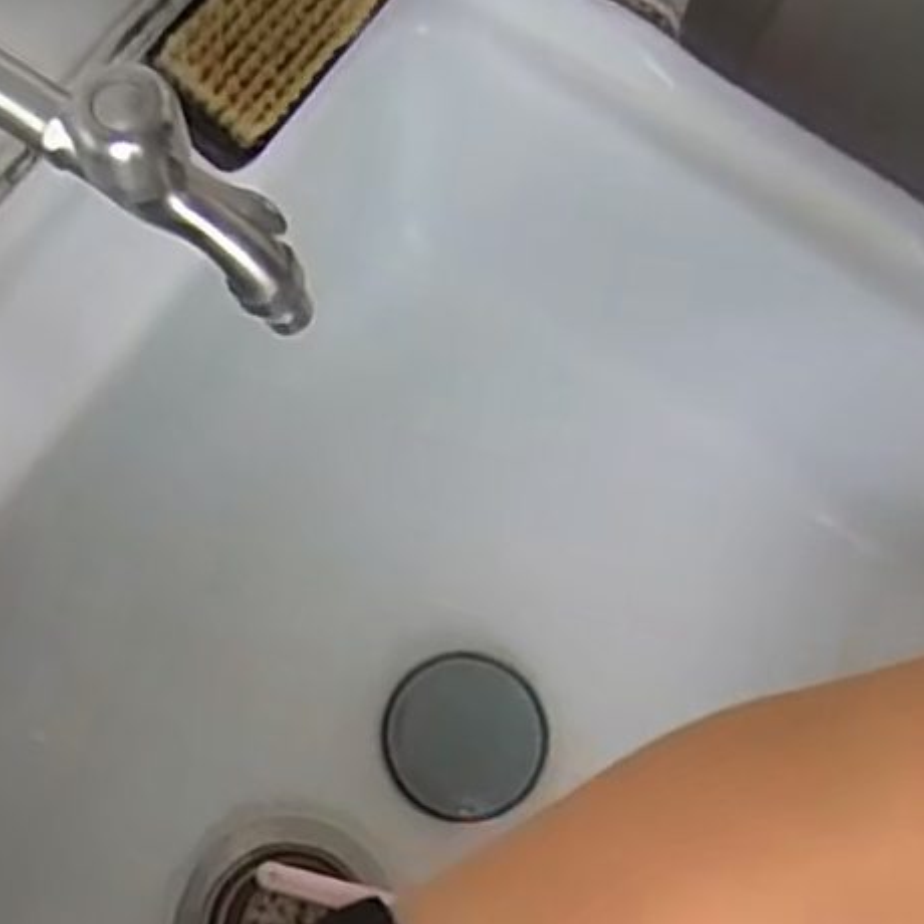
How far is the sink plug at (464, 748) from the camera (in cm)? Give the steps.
Edges: (464, 651), (464, 824)
True size ≈ 8.8 cm
Apparent size = 824 - 651 = 173 px
Focal length ≈ 1350 px
Distance = focal length * true size / apparent size = 1350 * 8.8 / 173 = 68.7 cm
